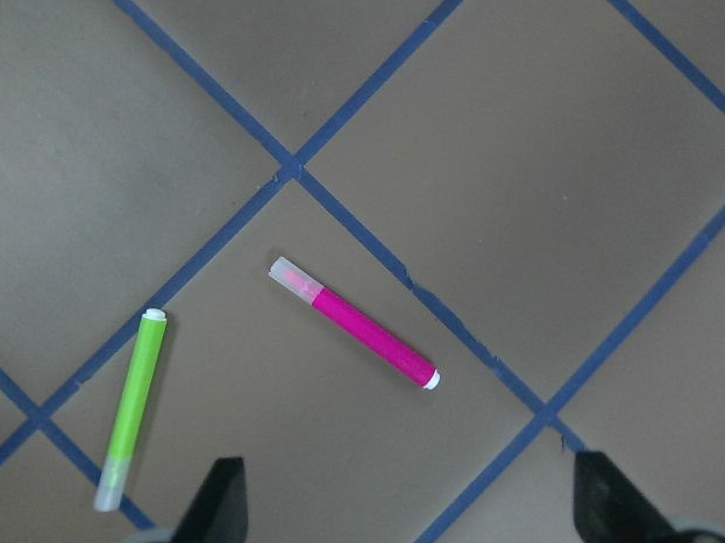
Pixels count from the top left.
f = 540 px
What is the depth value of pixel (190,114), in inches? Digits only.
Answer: 14.5
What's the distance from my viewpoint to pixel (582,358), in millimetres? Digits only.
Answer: 365
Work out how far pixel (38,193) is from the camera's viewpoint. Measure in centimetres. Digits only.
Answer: 36.7
